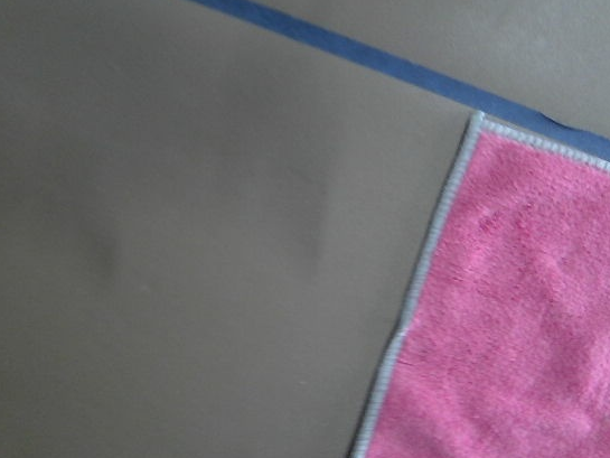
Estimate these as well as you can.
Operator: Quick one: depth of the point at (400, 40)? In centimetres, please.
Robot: 25 cm
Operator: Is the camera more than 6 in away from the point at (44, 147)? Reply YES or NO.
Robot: YES
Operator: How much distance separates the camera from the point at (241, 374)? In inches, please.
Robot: 10 in
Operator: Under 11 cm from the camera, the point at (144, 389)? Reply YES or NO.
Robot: NO
